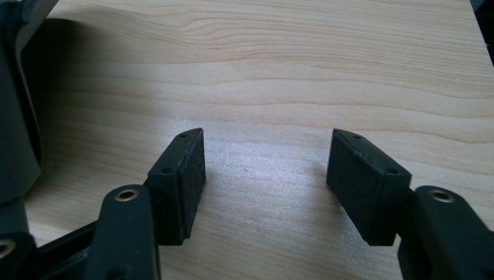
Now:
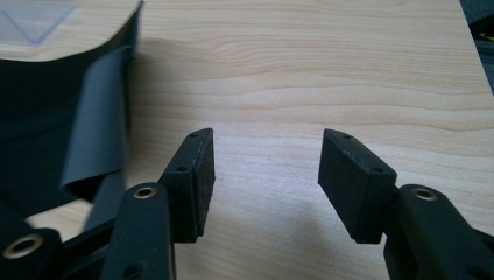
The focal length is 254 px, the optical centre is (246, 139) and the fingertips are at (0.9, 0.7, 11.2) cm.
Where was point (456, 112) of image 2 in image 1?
[466, 119]
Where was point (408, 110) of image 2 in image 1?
[413, 114]
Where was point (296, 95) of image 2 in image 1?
[282, 89]
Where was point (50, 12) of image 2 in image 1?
out of view
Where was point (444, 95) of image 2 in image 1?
[452, 98]
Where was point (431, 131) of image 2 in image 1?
[439, 141]
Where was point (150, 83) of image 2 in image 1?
[99, 64]
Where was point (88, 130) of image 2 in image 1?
out of view
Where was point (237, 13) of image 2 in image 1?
out of view
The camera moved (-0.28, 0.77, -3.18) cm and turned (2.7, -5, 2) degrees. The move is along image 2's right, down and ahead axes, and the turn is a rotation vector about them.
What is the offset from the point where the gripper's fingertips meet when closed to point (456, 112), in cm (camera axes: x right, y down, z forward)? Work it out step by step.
Same point in image 1: (466, 119)
Lens distortion: small
Without the rotation = (466, 119) rotated by (-2.7, 5, -2) degrees = (506, 121)
Parallax in x = 506 − 456 = 50 px
Pixels from centre = 506 − 246 = 260 px
Depth = (focal length × move right − pixels from centre × move ahead) ÷ parallax = (254 × (-0.28) − 260 × (-3.18)) ÷ 50 = (-71.12 − (-826.8)) ÷ 50 = 755.68 ÷ 50 = 15.1 cm
Right of the camera = (x − centre x) × depth ÷ focal length = (456 − 246) × 15.1 ÷ 254 = 12.5 cm
Down from the camera = (y − centre y) × depth ÷ focal length = (112 − 139) × 15.1 ÷ 254 = -1.6 cm
From the fingertips = (right, down, depth) − fingertips = (12.5, -1.6, 15.1) − (0.9, 0.7, 11.2) = (11.6, -2.3, 3.9) cm
Is that point where the fingertips would close? no
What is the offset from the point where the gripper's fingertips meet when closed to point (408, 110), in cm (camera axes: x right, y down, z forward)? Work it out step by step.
Same point in image 1: (413, 114)
Lens distortion: small
Without the rotation = (413, 114) rotated by (-2.7, 5, -2) degrees = (445, 118)
Parallax in x = 445 − 408 = 37 px
Pixels from centre = 445 − 246 = 199 px
Depth = (focal length × move right − pixels from centre × move ahead) ÷ parallax = (254 × (-0.28) − 199 × (-3.18)) ÷ 37 = (-71.12 − (-632.82)) ÷ 37 = 561.7 ÷ 37 = 15.2 cm
Right of the camera = (x − centre x) × depth ÷ focal length = (408 − 246) × 15.2 ÷ 254 = 9.7 cm
Down from the camera = (y − centre y) × depth ÷ focal length = (110 − 139) × 15.2 ÷ 254 = -1.7 cm
From the fingertips = (right, down, depth) − fingertips = (9.7, -1.7, 15.2) − (0.9, 0.7, 11.2) = (8.8, -2.4, 4.0) cm
Is that point where the fingertips would close? no
